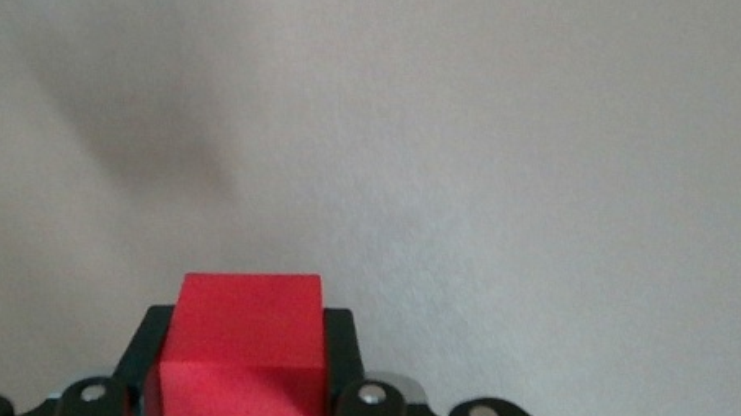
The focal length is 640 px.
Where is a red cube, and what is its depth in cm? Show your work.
Location: (239, 377)
Edge pixels: (161, 381), (326, 381)
Apparent span = 326 - 161 = 165 px
Actual span ≈ 3.4 cm
Distance from the camera = focal length · actual span / apparent span = 640 · 3.4 / 165 = 13.2 cm
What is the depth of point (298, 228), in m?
0.217
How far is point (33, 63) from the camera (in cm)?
20.0
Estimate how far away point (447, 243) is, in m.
0.222
